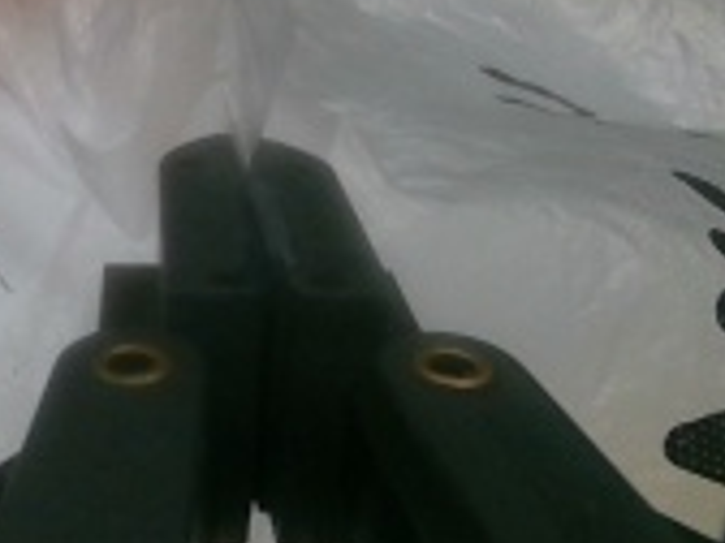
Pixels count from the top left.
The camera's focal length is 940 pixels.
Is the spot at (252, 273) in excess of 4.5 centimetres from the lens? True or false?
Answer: true
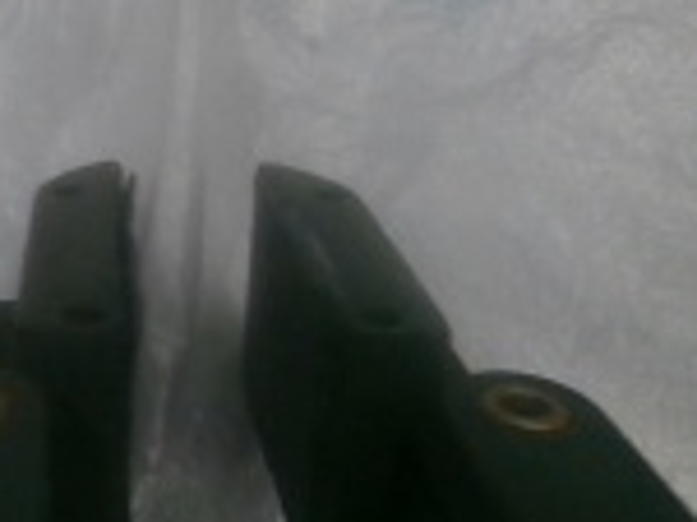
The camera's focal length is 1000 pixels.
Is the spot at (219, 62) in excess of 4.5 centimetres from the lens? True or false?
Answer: true
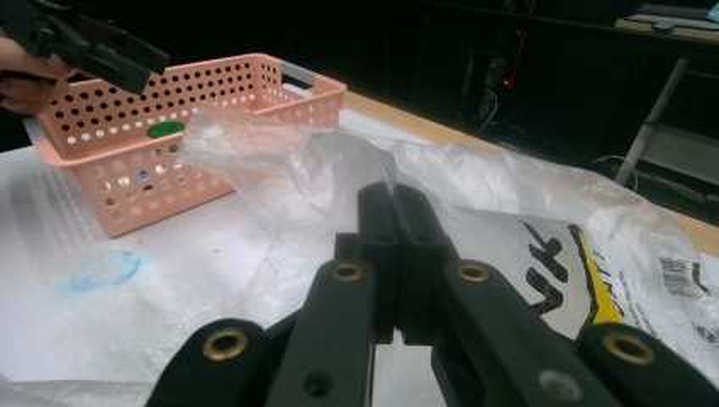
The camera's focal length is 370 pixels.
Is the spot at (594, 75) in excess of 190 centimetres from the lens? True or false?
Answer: false
